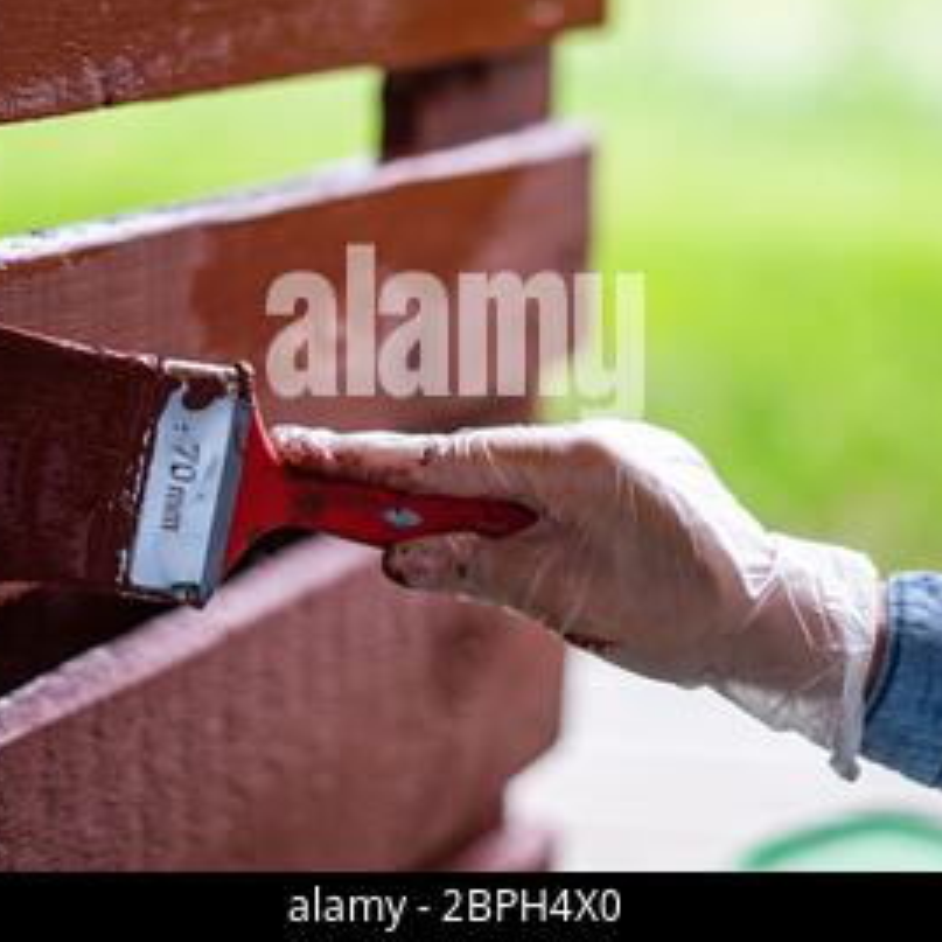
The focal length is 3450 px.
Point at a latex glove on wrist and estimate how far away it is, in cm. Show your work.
Position in the image: (635, 562)
Edge pixels: (278, 428), (866, 667)
Apparent size = √((866 − 278)² + (667 − 428)²) = 635 px
True size ≈ 18.3 cm
Depth = focal length × true size ÷ apparent size = 3450 × 18.3 ÷ 635 = 99.4 cm
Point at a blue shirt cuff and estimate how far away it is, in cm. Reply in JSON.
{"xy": [933, 670], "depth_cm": 103.4}
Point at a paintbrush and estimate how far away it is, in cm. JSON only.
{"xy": [113, 474], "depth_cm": 90.7}
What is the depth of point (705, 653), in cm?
101.2
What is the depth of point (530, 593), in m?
0.992
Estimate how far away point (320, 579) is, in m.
1.148
